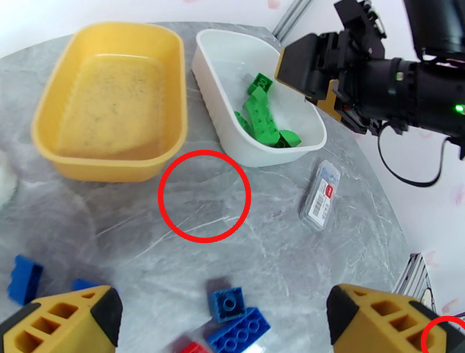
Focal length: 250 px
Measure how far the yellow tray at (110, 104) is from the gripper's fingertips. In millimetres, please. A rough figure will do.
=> About 288 millimetres.
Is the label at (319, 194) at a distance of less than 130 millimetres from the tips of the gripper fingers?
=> Nope.
